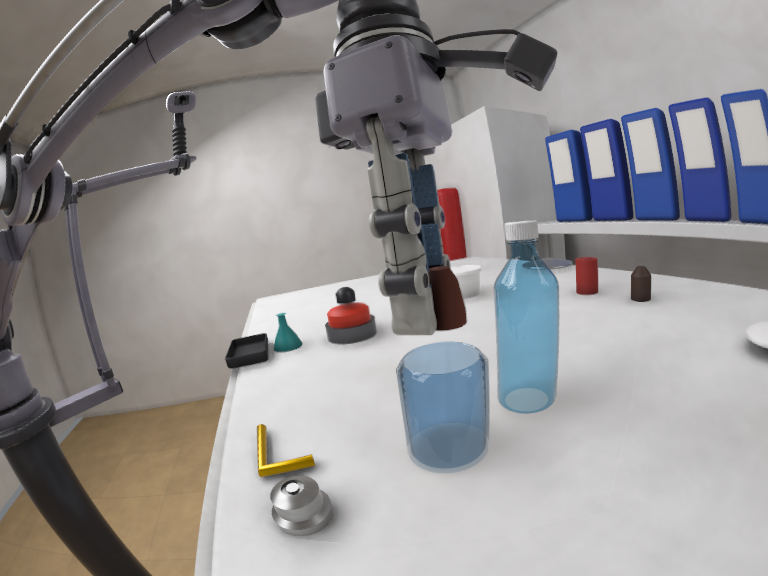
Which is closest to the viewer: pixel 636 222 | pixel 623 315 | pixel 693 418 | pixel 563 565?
pixel 563 565

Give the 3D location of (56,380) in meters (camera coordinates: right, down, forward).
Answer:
(-2.758, 0.779, 1.664)

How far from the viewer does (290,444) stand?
303 millimetres

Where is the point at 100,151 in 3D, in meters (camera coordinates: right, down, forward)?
(-2.207, -1.062, 1.693)

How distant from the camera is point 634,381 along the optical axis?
0.289 metres

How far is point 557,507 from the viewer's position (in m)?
0.171

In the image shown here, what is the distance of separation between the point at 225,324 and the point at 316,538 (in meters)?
2.352

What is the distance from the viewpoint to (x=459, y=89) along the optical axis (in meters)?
2.563

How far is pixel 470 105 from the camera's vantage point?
2.496 m

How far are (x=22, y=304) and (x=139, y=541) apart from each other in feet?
6.815

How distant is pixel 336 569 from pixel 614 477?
21.2 centimetres

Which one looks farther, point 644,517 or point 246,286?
point 246,286

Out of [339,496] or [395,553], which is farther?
[339,496]

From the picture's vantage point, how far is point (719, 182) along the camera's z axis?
1.975 feet

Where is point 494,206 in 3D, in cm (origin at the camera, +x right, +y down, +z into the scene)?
(58.2, -42.9, 161.2)

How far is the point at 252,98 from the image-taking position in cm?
206.9

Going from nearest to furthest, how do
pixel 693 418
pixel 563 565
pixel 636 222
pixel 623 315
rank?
pixel 563 565 < pixel 693 418 < pixel 623 315 < pixel 636 222

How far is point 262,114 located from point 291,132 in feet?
0.913

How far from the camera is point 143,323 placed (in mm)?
2005

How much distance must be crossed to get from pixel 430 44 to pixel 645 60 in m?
1.885

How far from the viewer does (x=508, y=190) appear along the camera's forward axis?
156.9cm

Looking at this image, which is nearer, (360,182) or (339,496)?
(339,496)

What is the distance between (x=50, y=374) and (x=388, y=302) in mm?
2934
